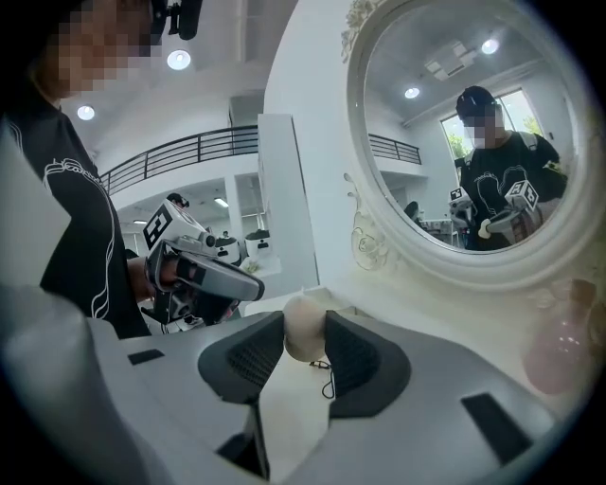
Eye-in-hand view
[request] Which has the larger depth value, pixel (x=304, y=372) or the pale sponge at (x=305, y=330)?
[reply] The more distant is pixel (x=304, y=372).
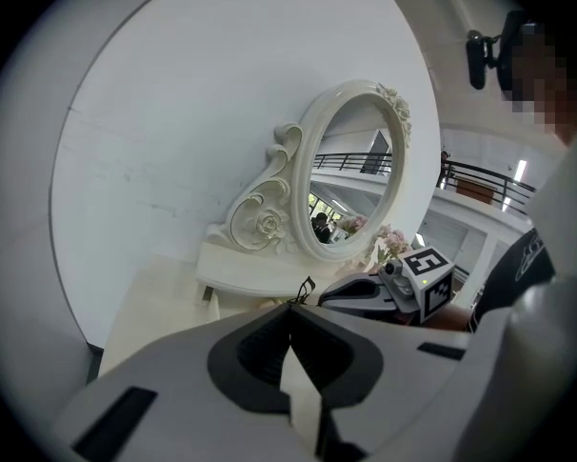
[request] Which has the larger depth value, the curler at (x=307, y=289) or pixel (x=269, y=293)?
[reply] The more distant is the curler at (x=307, y=289).
